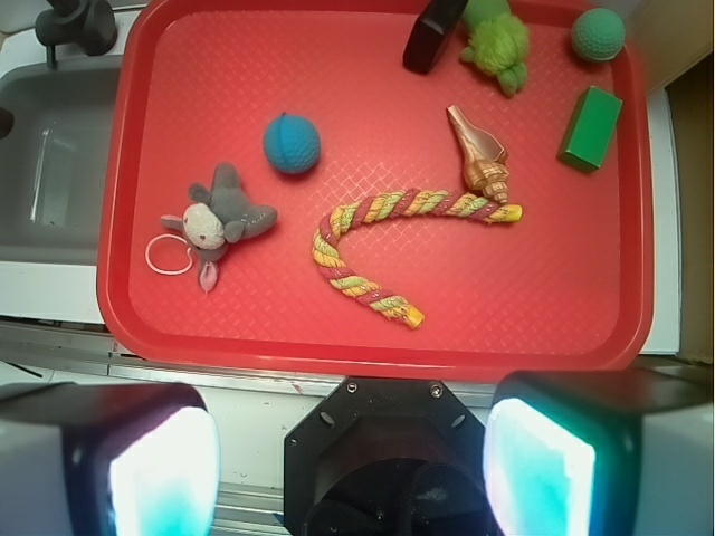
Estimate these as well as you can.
**Question:** in the picture how much farther away the point at (29, 235) is than the box at (432, 31)
Spell it out.
**Answer:** Fifty-five millimetres

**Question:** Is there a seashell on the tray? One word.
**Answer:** Yes

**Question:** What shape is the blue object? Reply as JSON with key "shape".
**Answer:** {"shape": "round"}

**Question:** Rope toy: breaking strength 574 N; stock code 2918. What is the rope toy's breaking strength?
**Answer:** 574 N

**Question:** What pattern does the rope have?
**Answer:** It has twisted stripes of yellow, pinkish red and green.

**Question:** The point at (360, 271) — depth? Spell it out.
**Answer:** Two hundred sixty-nine millimetres

